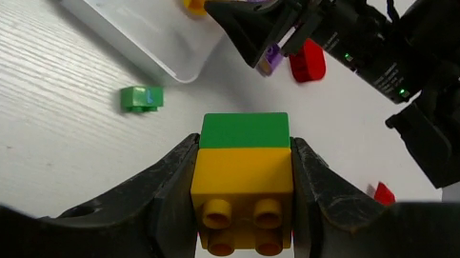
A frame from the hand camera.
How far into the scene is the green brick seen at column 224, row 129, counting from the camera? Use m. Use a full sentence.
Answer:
The green brick seen at column 224, row 129 is at a depth of 0.136 m.
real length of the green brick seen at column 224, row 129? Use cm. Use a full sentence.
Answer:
Physically, the green brick seen at column 224, row 129 is about 3.1 cm in length.
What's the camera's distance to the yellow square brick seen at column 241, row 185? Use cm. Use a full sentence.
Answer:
The yellow square brick seen at column 241, row 185 is at a depth of 11.7 cm.
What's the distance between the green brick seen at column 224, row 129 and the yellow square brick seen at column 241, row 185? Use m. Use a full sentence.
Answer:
The vector from the green brick seen at column 224, row 129 to the yellow square brick seen at column 241, row 185 has a length of 0.026 m.
